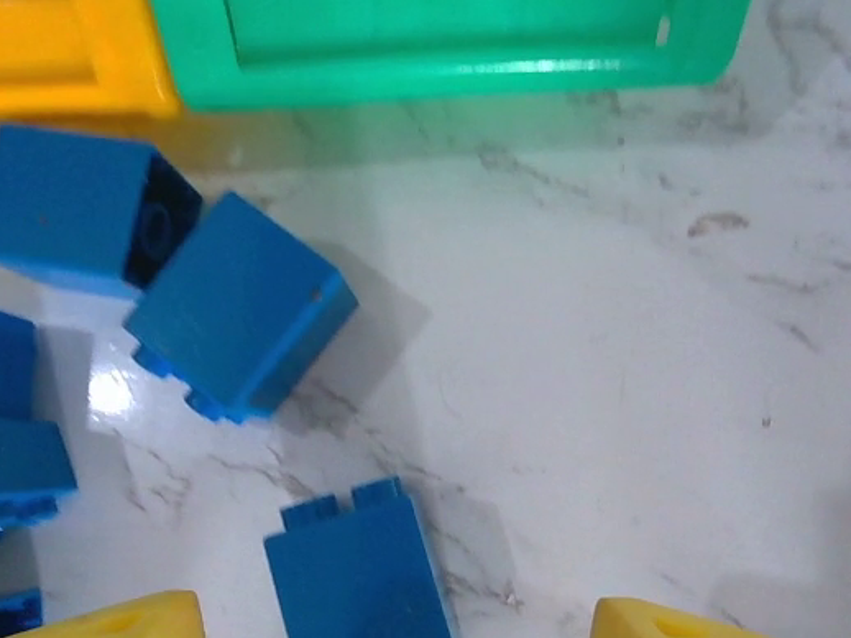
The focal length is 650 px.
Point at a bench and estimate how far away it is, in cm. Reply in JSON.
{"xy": [657, 392], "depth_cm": 15.8}
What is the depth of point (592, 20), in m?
0.132
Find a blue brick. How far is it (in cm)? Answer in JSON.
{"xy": [362, 597], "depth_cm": 12.8}
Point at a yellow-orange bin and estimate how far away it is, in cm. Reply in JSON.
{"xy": [0, 55], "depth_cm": 14.1}
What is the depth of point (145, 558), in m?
0.165
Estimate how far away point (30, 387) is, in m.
0.168
